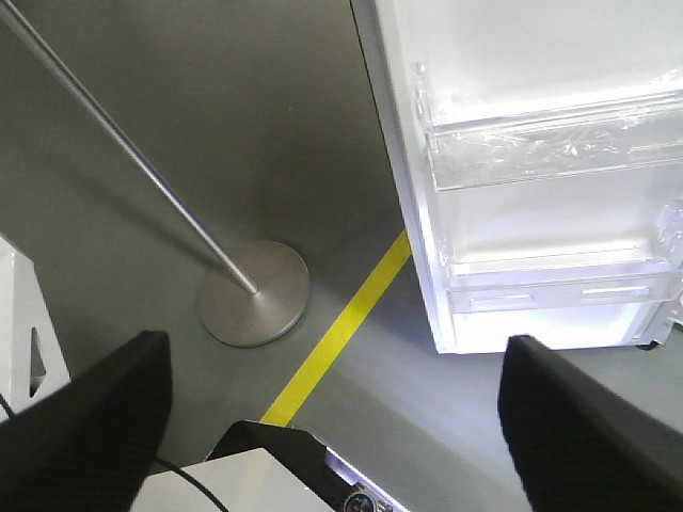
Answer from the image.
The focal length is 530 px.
Q1. What's the camera's distance to point (196,361) in feet?
A1. Approximately 4.2 ft.

Q2. Please tell me the depth of point (186,340) as seen from the camera. Use feet.
A2. Approximately 4.3 ft.

Q3. Is point (304,235) nearer the camera than point (384,401), or is it the reverse?
A3. Point (384,401).

Q4. How far off is point (6,196) from whoever took this picture in feet?
A4. Approximately 6.0 ft.

